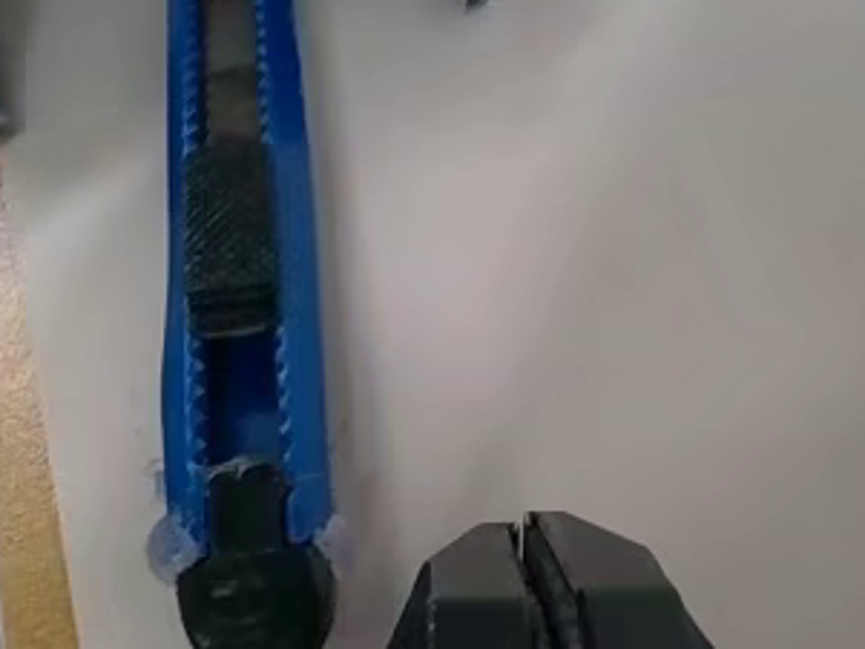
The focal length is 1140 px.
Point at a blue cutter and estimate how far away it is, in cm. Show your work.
Location: (239, 377)
Endpoints: (171, 251), (314, 242)
Apparent size = √((314 - 171)² + (251 - 242)²) = 143 px
Physical size ≈ 1.5 cm
Depth = focal length · physical size / apparent size = 1140 · 1.5 / 143 = 12.0 cm
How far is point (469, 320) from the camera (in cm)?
12.1
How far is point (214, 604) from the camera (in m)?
0.098
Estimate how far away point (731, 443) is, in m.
0.111
